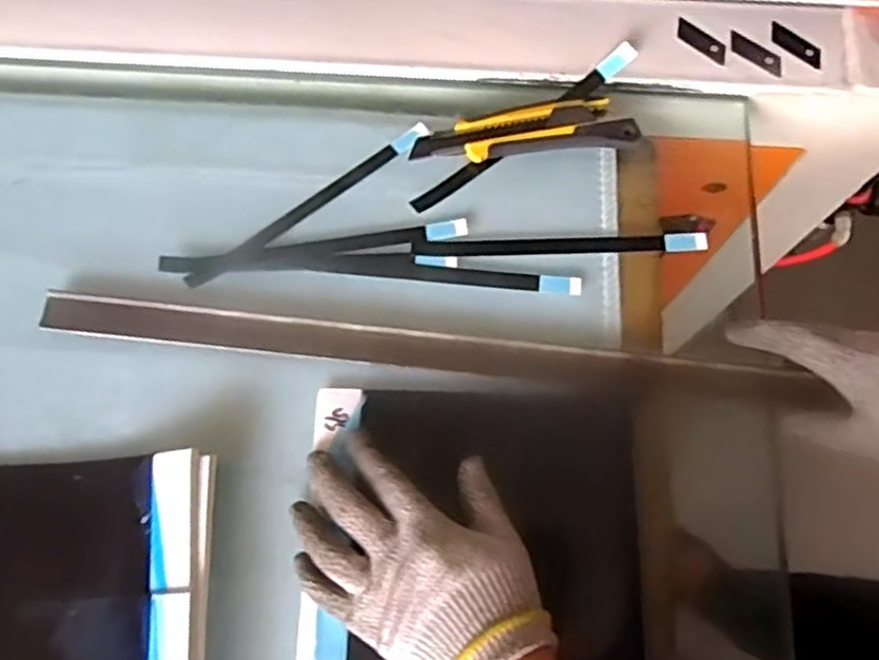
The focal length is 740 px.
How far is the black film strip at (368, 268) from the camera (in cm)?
51.6
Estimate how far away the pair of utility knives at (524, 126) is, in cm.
54.4
